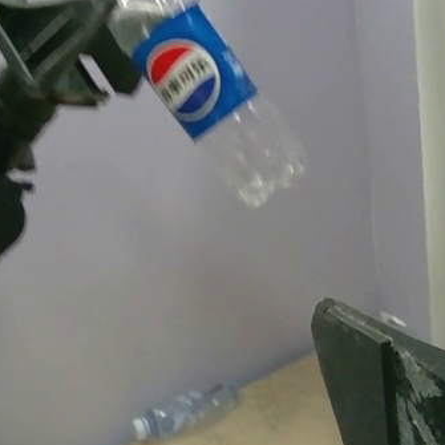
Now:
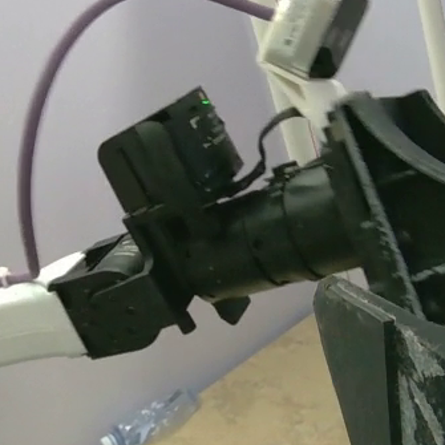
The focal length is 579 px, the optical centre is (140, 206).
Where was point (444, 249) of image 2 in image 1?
moved
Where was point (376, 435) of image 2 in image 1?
on the gripper
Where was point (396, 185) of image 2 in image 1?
moved
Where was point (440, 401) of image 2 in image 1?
on the gripper
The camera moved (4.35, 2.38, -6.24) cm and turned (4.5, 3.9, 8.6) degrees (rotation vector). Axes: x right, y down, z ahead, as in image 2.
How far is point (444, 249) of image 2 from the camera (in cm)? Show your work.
Match in image 1: it moved, so can't triangulate
Depth by eye ~ 23.1 cm
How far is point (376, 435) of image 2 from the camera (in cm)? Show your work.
Match in image 1: it moves with the camera, so can't triangulate
Depth by eye ~ 10.3 cm
